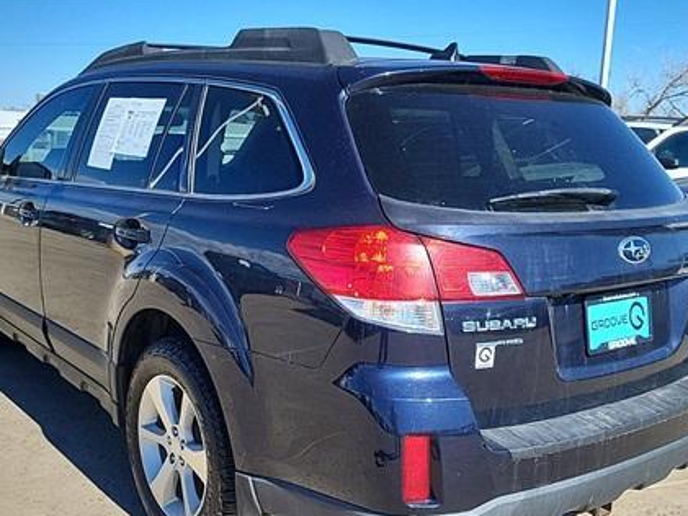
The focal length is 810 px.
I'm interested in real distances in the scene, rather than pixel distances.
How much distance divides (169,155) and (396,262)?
1376 mm

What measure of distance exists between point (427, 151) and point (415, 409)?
2.72 feet

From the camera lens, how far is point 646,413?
2.70 metres

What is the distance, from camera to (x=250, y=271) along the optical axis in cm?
258

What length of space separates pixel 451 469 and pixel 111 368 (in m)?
1.73

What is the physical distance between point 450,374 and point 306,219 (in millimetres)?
637

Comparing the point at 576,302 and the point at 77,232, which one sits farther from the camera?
the point at 77,232

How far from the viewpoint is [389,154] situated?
251 cm

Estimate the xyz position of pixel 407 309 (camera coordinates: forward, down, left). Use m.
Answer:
(2.24, 0.14, -0.17)

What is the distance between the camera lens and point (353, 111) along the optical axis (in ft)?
8.52

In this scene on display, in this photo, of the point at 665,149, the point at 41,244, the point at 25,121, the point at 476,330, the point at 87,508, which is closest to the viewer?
the point at 476,330

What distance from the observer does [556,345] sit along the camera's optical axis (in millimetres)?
2462

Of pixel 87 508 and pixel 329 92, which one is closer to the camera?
pixel 329 92

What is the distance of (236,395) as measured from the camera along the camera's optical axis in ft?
8.54

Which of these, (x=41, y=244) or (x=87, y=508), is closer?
(x=87, y=508)

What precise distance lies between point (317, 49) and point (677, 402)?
175 centimetres

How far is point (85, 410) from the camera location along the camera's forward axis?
4535 millimetres

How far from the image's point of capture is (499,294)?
7.64 ft

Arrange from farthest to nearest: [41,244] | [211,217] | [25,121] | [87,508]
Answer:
[25,121] → [41,244] → [87,508] → [211,217]

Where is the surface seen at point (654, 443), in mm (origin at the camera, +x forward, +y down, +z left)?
(2707, 615, -1026)

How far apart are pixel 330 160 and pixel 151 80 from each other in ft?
4.74

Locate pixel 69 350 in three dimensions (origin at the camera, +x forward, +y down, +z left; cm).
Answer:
(387, 45, 133)

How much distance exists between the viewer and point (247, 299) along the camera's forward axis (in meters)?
2.58
